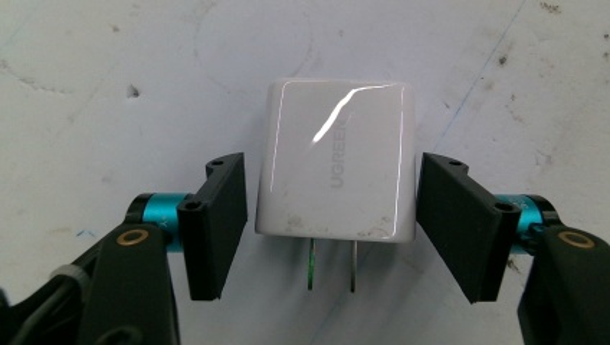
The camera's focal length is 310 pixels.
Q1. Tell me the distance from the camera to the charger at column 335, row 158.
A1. 92 mm

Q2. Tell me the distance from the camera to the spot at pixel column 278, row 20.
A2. 131 mm

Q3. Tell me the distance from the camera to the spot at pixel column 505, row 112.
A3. 118 mm

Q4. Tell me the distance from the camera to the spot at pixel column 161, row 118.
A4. 125 mm

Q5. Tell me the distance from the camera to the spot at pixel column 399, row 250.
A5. 110 mm

